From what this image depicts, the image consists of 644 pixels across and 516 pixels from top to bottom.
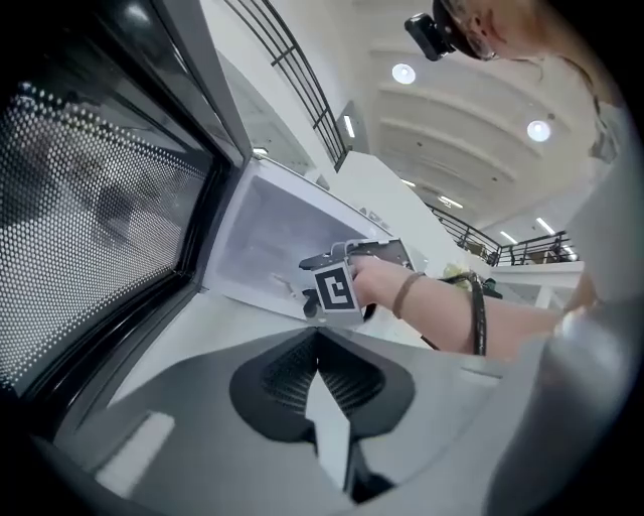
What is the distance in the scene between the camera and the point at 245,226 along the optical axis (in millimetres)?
234

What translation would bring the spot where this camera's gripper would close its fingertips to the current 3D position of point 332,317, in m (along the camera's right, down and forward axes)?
(0.009, 0.020, 0.066)

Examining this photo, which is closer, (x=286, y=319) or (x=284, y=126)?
(x=286, y=319)

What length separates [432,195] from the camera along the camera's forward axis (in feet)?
18.310

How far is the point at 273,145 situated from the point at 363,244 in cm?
433.8

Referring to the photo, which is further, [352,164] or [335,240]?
[352,164]

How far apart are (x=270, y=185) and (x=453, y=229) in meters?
6.072

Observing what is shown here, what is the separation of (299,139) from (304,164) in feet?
3.973

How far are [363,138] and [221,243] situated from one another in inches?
247.44

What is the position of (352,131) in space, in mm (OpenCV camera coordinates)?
(1197, -4377, 4348)

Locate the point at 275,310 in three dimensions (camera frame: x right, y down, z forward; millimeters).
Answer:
(-83, 104, 280)

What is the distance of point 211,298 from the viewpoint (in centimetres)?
22.7

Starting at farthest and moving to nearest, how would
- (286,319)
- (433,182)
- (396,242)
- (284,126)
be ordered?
(433,182), (284,126), (286,319), (396,242)

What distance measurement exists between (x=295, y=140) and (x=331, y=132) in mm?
1337

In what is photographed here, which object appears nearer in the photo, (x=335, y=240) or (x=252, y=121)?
(x=335, y=240)

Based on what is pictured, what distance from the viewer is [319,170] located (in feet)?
11.115

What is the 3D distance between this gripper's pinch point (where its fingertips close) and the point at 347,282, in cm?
5.2

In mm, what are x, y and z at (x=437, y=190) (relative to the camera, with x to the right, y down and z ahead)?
(5271, -2938, 5428)

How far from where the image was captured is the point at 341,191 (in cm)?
384.0

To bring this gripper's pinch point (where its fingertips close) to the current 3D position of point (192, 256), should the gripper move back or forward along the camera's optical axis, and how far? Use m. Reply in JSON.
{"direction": "forward", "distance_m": 0.057}

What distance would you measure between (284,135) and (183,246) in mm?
3596

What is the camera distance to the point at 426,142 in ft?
12.994

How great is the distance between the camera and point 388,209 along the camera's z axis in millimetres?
3339

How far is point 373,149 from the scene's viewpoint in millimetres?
5063

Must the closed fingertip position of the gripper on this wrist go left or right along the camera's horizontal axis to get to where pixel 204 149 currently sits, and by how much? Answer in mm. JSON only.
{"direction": "left", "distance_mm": 113}

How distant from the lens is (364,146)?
191.02 inches

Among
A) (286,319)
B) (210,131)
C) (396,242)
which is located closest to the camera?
(210,131)
